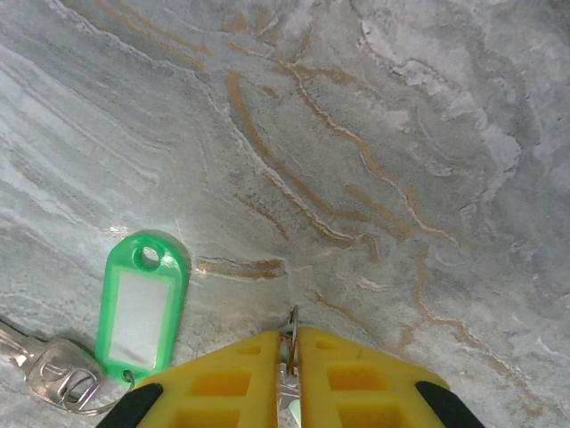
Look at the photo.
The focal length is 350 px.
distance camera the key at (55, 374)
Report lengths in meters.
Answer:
Somewhere near 0.103 m.
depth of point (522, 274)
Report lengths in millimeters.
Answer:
Approximately 97 mm.
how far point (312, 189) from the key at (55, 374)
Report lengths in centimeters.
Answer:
I'd say 9.4 cm.
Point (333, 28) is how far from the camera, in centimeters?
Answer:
I'd say 8.0 cm.
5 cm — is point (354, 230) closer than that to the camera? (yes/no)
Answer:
no
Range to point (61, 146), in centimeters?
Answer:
The camera is 8.7 cm from point (61, 146).
